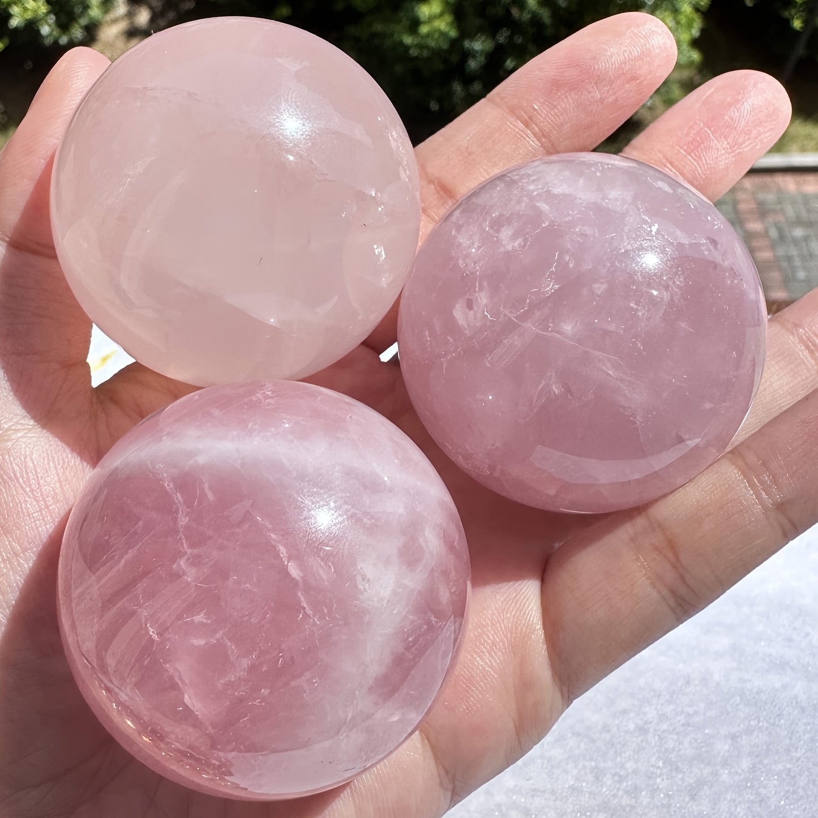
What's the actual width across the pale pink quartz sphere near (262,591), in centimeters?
Maybe 5.5 cm.
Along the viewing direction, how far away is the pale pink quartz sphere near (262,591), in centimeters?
17.1 cm, roughly.
